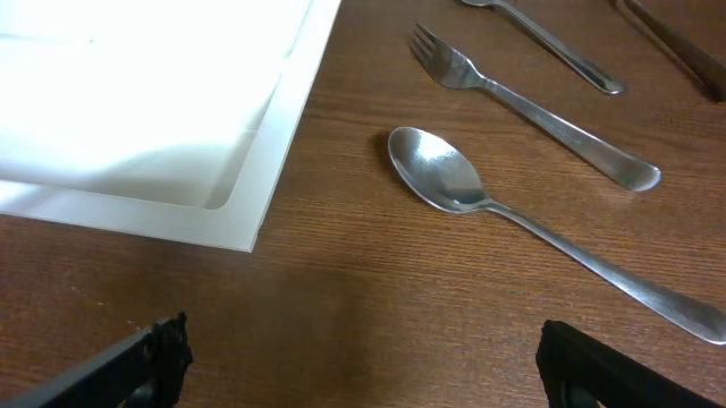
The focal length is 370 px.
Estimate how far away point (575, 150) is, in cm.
23.3
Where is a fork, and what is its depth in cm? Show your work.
Pixel: (445, 62)
Edges: (411, 42), (650, 187)
Size in pixels = √((650 − 411)² + (187 − 42)²) = 280 px
True size ≈ 19.3 cm
Distance = focal length × true size ÷ size in pixels = 370 × 19.3 ÷ 280 = 25.5 cm
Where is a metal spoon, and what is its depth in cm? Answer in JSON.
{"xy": [581, 64], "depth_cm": 27.6}
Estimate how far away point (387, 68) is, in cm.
28.1
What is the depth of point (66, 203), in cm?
17.4
